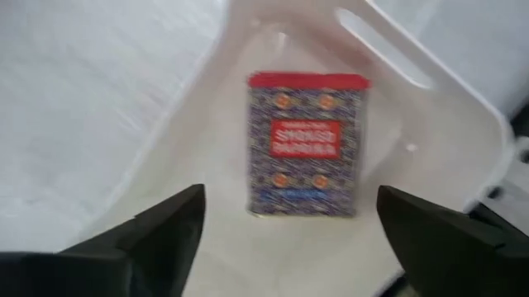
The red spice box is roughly 0.060 m across.
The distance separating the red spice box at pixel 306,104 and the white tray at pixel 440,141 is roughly 0.114 m.
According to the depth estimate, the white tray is 0.188 m from the camera.
